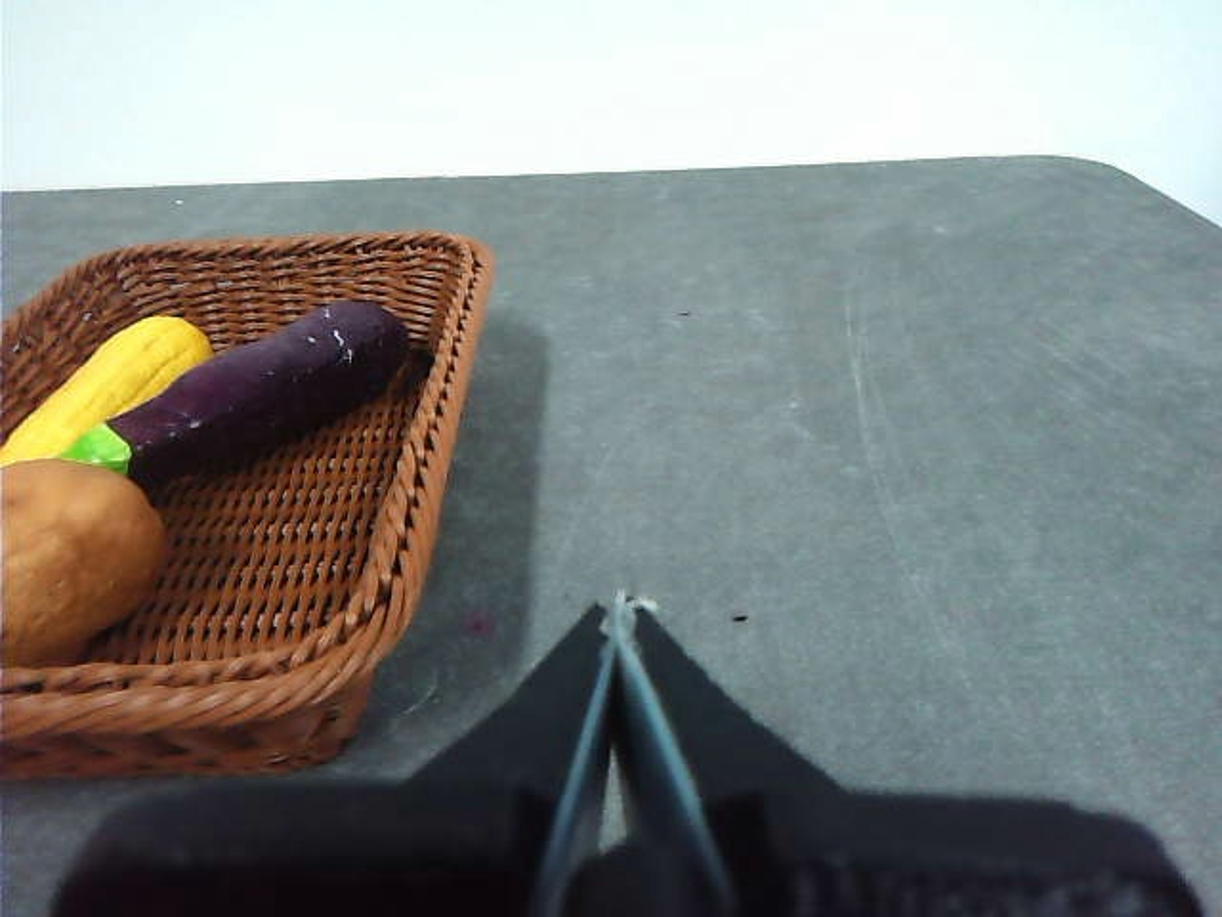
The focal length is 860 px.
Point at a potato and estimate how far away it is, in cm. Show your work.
Position in the image: (67, 556)
Opposite edges: (83, 465), (83, 650)
Size in the image = 650 − 465 = 185 px
Real size ≈ 5.4 cm
Distance from the camera = focal length × real size / size in the image = 860 × 5.4 / 185 = 25.1 cm
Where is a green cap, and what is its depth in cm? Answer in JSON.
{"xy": [100, 449], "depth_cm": 28.0}
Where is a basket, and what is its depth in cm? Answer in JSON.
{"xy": [411, 524], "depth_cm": 24.0}
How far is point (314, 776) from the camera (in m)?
0.244
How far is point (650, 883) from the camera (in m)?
0.097
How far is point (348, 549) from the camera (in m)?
0.307
